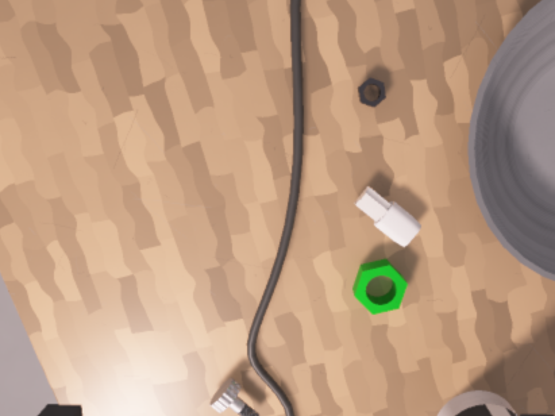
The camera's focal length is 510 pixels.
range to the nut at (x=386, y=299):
28 cm.
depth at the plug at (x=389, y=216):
26 cm.
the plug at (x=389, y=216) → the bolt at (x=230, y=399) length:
13 cm.
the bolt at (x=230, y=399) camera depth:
28 cm.
